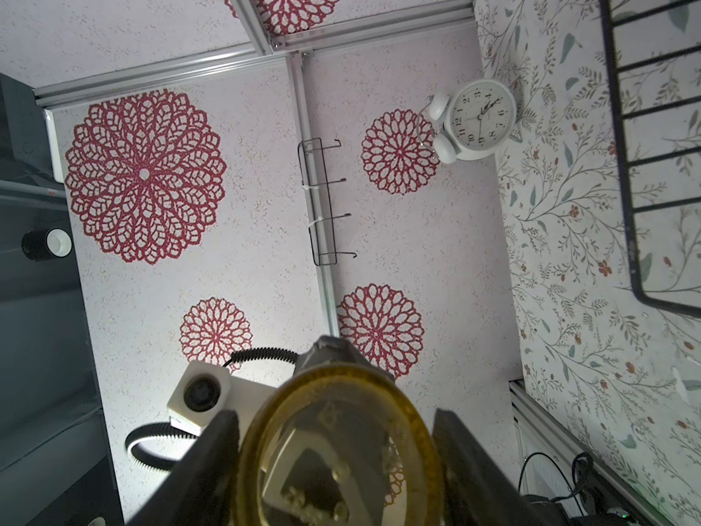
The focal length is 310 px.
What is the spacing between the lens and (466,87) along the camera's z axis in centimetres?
47.4

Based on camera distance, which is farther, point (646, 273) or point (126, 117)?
point (126, 117)

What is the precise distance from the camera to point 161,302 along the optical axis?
701 mm

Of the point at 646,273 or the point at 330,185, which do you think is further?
the point at 330,185

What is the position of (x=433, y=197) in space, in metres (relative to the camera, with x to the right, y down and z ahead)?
(0.176, -0.131, 0.673)

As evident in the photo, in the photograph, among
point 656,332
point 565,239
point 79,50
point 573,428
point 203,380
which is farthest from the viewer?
point 79,50

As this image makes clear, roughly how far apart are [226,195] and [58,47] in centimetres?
38.0

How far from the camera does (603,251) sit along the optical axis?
37.7 centimetres

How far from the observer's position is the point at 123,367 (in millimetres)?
713

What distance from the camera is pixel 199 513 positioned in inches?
2.37

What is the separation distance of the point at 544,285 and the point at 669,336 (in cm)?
19.4

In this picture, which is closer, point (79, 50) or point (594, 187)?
point (594, 187)

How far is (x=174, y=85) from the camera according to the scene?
66.7 cm

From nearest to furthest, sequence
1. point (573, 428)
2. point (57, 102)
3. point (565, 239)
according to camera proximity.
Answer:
point (565, 239) < point (573, 428) < point (57, 102)

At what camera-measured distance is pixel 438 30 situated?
2.108 ft

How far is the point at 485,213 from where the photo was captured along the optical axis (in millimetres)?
671

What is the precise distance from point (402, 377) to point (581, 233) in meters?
0.44

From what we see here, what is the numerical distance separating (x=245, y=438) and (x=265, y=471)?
0.02 m

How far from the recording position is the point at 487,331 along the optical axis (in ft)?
2.29

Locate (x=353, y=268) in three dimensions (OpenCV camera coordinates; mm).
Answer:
(4, 10, 690)

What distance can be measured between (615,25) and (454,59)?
0.38m

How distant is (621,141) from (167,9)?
682mm

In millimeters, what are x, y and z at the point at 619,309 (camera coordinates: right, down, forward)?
(304, 49, 368)
